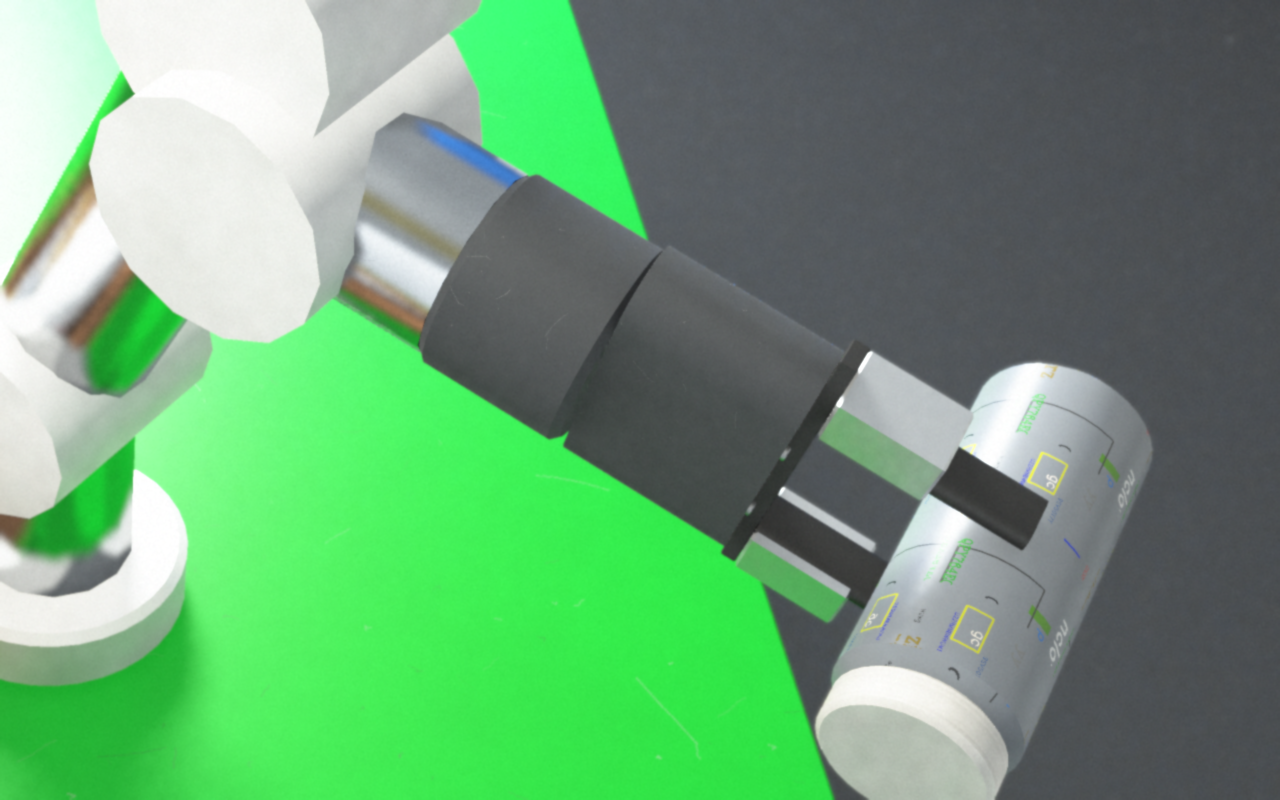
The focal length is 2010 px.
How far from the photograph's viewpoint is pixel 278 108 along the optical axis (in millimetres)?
601

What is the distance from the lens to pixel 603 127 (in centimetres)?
124.6

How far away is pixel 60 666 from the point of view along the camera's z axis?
0.861 metres

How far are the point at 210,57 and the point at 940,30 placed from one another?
2.226 m

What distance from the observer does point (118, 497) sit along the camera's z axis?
2.775 feet

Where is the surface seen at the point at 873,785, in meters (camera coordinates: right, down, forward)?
(0.070, 0.116, 0.604)

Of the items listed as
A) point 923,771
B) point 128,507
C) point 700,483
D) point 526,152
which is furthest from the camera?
point 526,152

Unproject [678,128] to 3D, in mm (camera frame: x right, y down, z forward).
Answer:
(47, -331, 2448)

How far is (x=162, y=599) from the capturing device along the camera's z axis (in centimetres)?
87.9

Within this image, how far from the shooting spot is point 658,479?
652 millimetres

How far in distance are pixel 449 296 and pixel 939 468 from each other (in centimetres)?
15.7

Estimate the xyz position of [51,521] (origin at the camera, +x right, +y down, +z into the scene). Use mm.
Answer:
(-244, 50, 831)

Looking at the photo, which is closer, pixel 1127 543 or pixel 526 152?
pixel 526 152

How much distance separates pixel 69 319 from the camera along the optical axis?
0.737 metres

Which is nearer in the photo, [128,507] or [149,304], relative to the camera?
[149,304]

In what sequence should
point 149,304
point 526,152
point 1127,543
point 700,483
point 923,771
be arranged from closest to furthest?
point 923,771 → point 700,483 → point 149,304 → point 526,152 → point 1127,543

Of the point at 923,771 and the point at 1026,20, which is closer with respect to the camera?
the point at 923,771

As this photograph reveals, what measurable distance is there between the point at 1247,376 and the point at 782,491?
1.768 meters

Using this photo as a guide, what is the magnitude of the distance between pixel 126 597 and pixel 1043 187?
5.986 feet

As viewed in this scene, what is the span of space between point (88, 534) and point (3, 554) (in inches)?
1.54

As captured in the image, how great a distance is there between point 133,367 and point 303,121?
0.204m

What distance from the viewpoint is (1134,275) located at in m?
2.412

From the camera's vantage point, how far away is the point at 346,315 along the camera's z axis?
1.078 m
